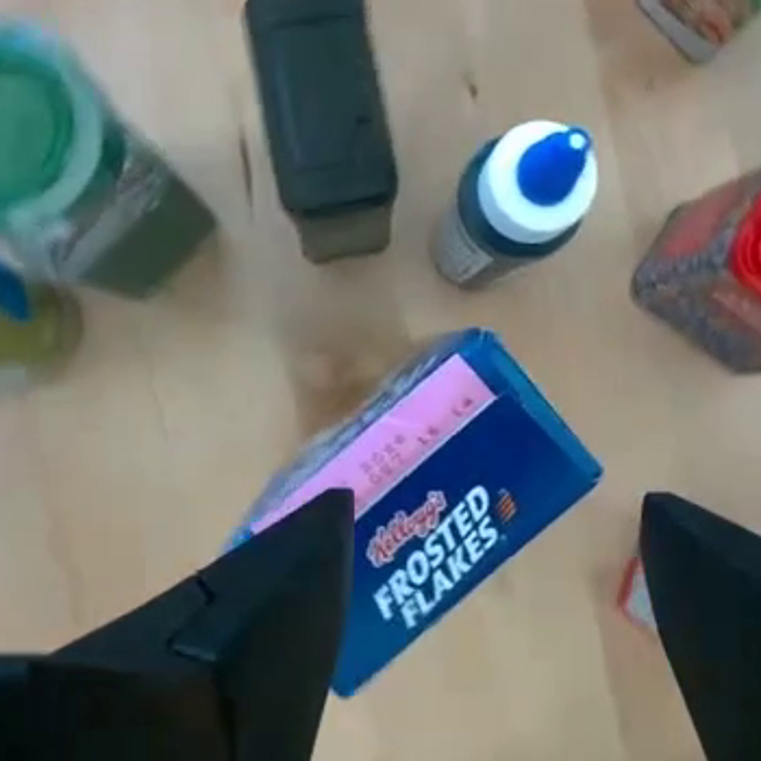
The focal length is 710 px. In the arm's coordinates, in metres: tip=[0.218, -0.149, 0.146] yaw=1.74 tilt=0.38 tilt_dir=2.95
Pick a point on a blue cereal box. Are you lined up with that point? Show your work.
Blue cereal box: at (464, 466)
Going straight down, the gripper lands at: (461, 496)
Error right in the image ≈ 0.000 m
Error up in the image ≈ 0.006 m
Image right, in the arm's axes = (cos(yaw), sin(yaw)) = (cos(1.74), sin(1.74)) = (-0.168, 0.986)
Image up, in the arm's axes = (-sin(yaw), cos(yaw)) = (-0.986, -0.168)
Move = error right × image right + error up × image up = 0.000 × (-0.168, 0.986) + 0.006 × (-0.986, -0.168) = (-0.006, -0.001) m
Goal = tip + move = (0.218, -0.149) + (-0.006, -0.001) = (0.212, -0.150) m
Length of the move = √((-0.006)² + (-0.001)²) = 0.006 m
Lined up (within 0.02 m)? 0.006 < 0.02, so yes
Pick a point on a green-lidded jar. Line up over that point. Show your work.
Green-lidded jar: at (11, 148)
Going straight down, the gripper lands at: (461, 496)
Error right in the image ≈ -0.091 m
Error up in the image ≈ 0.072 m
Image right, in the arm's axes = (cos(yaw), sin(yaw)) = (cos(1.74), sin(1.74)) = (-0.168, 0.986)
Image up, in the arm's axes = (-sin(yaw), cos(yaw)) = (-0.986, -0.168)
Move = error right × image right + error up × image up = -0.091 × (-0.168, 0.986) + 0.072 × (-0.986, -0.168) = (-0.056, -0.102) m
Goal = tip + move = (0.218, -0.149) + (-0.056, -0.102) = (0.162, -0.251) m
Length of the move = √((-0.056)² + (-0.102)²) = 0.116 m
Already lined up (within 0.02 m)? 0.116 ≥ 0.02, so no
